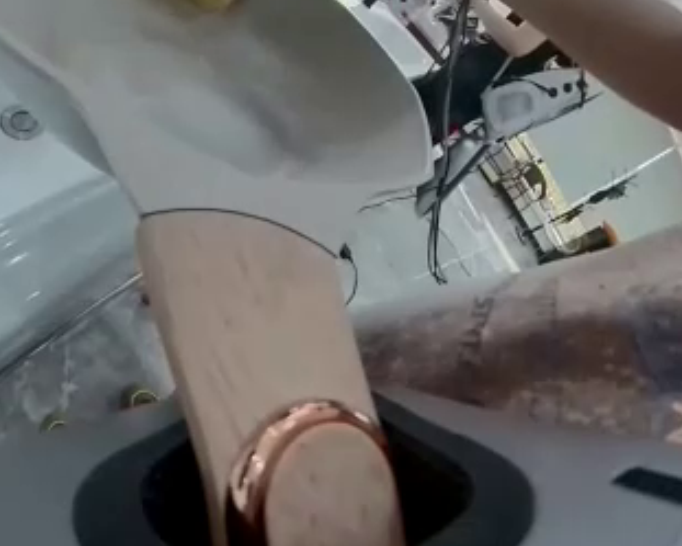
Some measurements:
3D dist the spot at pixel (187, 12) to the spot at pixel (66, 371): 88.8 cm.
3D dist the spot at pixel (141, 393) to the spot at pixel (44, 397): 24.9 cm.
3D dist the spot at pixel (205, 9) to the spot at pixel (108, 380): 90.5 cm.
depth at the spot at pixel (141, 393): 76.9 cm.
